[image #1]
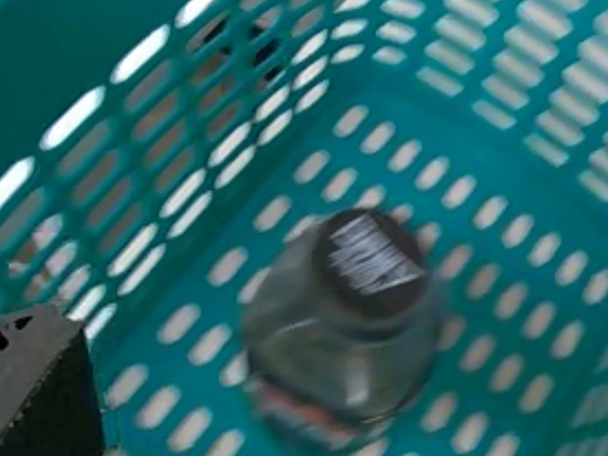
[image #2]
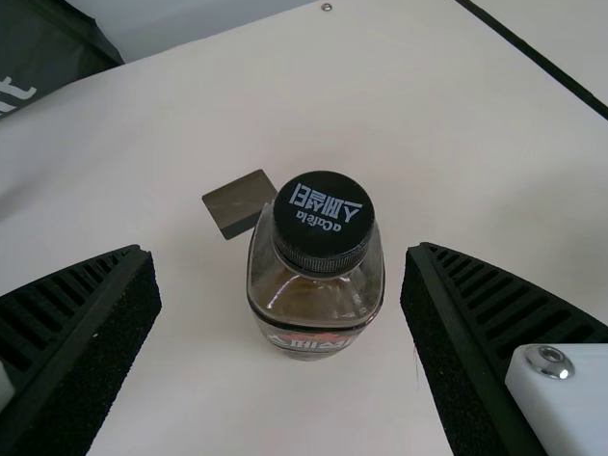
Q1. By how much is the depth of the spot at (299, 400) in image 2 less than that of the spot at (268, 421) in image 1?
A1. 14.3 centimetres.

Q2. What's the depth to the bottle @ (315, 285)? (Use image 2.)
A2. 14.8 centimetres.

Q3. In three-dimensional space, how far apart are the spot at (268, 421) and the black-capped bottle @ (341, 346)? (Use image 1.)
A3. 14.8 centimetres.

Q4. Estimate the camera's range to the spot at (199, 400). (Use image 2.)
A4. 26.4 centimetres.

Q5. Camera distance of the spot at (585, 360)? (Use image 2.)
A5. 6.4 centimetres.

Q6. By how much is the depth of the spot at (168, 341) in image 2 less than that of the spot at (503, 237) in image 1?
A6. 17.8 centimetres.

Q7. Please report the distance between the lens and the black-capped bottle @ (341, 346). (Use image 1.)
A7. 27.4 centimetres.

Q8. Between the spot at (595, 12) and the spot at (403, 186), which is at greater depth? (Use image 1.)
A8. The spot at (403, 186).

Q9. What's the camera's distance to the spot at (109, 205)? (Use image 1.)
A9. 35.1 centimetres.

